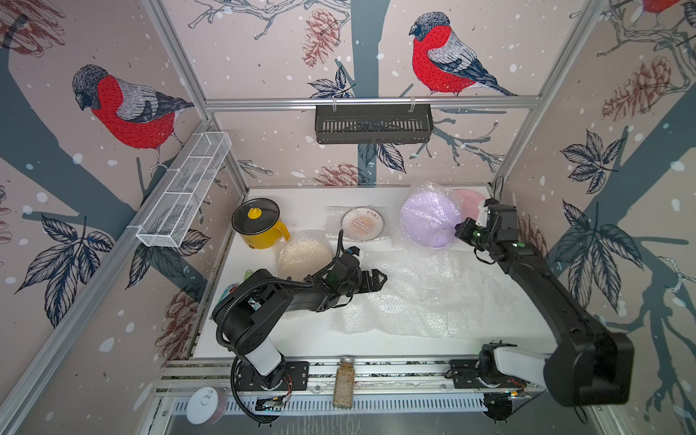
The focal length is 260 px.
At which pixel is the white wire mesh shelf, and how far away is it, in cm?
(168, 225), 70.7 cm
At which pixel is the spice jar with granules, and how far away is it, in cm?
(345, 376), 70.5 cm
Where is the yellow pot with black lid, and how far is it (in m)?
(256, 220), 0.953 m
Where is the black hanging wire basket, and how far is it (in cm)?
(343, 125), 108.2 cm
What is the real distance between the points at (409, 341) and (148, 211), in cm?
81.8
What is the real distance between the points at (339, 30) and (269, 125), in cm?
43.1
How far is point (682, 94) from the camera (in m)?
0.51
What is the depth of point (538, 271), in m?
0.53
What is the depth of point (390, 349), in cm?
79.9
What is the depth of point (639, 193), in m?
0.58
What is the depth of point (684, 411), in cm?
54.5
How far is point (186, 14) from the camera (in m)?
0.76
